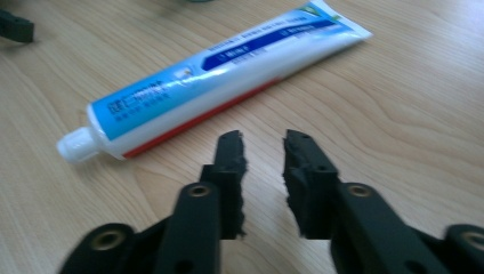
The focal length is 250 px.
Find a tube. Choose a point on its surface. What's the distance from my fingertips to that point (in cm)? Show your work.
Where the fingertips would meet: at (261, 151), depth ≈ 11.2 cm
Tube: at (211, 80), depth ≈ 14.6 cm
Forward = object depth - fingertip depth = 14.6 - 11.2 = 3.4 cm
Right of the fingertips ≈ -2.6 cm
Down from the fingertips ≈ -4.0 cm
Distance = √(forward² + right² + down²) = √(3.4² + (-2.6)² + (-4.0)²) = 5.9 cm
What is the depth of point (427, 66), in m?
0.167
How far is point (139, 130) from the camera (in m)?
0.138
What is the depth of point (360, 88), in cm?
16.4
